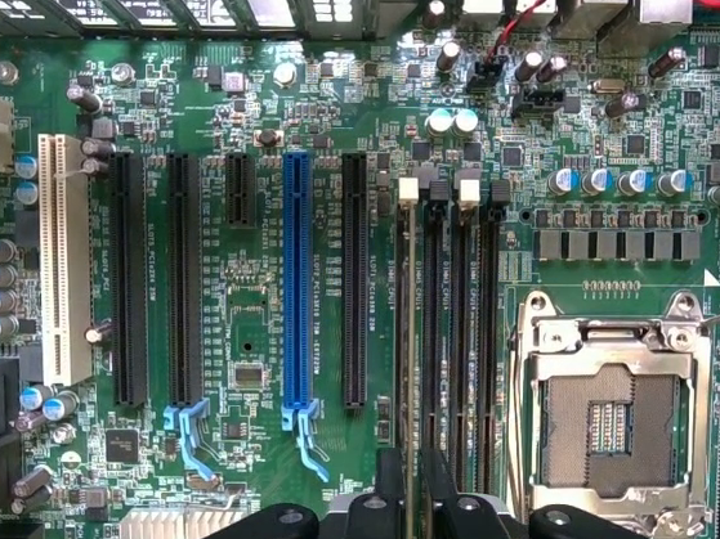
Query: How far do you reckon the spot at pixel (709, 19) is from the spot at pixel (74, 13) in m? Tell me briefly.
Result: About 0.233 metres apart.
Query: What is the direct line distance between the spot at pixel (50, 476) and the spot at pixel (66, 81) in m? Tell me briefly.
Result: Around 0.147 metres.
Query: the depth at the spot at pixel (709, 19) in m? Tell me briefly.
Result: I'd estimate 0.182 metres.
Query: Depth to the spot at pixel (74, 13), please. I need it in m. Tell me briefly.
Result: Its depth is about 0.187 metres.
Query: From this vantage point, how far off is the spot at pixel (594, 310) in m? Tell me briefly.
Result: Looks like 0.188 metres.
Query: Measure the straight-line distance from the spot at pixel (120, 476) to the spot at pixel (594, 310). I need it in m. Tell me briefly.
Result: I'd say 0.189 metres.
